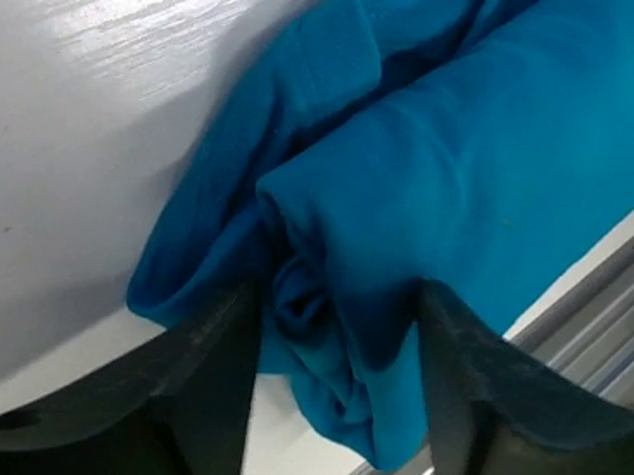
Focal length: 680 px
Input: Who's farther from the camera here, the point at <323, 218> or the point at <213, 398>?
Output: point at <323, 218>
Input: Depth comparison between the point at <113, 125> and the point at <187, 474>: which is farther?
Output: point at <113, 125>
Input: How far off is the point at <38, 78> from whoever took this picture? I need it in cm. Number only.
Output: 12.1
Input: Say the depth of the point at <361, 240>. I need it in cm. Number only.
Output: 13.8
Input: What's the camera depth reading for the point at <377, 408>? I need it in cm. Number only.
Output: 15.9
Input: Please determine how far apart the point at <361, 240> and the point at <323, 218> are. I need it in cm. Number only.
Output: 0.9
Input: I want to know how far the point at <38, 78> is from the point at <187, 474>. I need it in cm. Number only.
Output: 7.5
